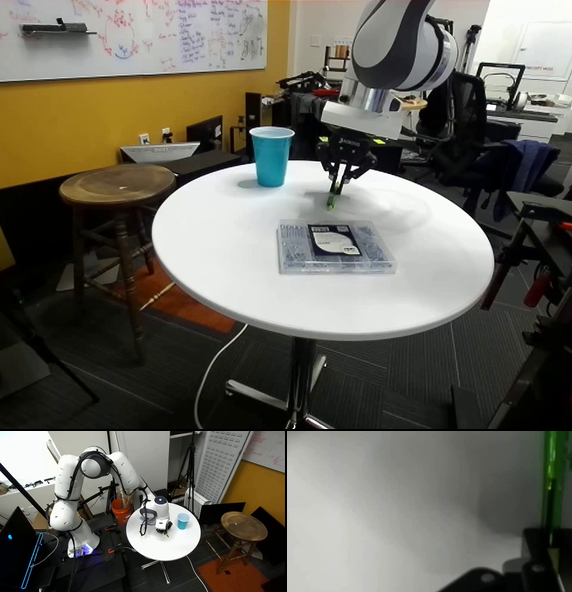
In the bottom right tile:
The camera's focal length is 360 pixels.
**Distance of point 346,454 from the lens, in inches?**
Around 5.9 inches.

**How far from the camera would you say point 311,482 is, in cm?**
Around 15.5 centimetres.

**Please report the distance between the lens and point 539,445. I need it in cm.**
Around 15.1 centimetres.

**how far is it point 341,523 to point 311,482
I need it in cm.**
Around 2.0 centimetres.

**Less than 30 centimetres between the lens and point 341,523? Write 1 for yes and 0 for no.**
1

